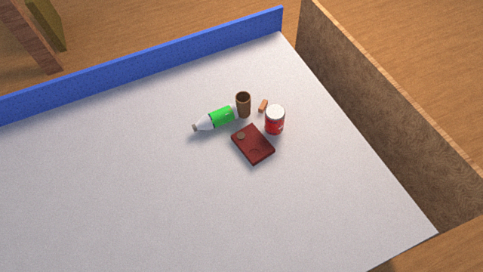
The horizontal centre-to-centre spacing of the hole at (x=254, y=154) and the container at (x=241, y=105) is 20.6 centimeters.
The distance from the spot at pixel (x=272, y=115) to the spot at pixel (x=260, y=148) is 12.7 centimeters.
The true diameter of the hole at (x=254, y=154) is 4.2 centimeters.
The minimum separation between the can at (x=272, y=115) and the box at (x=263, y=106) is 4.3 centimeters.
